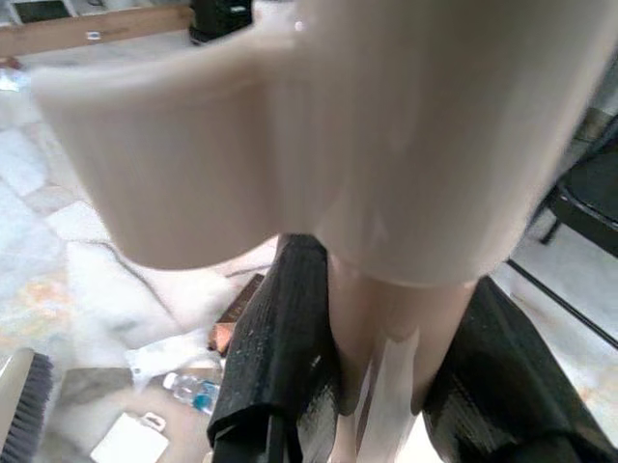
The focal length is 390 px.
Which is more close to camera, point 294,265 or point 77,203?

Point 294,265.

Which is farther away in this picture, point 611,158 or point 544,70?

Point 611,158.

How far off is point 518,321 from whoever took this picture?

Roughly 0.066 meters.

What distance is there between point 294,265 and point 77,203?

Roughly 1.164 meters.

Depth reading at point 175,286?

Roughly 0.895 meters.

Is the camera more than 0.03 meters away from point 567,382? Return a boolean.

True

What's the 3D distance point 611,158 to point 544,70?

Roughly 0.843 meters.

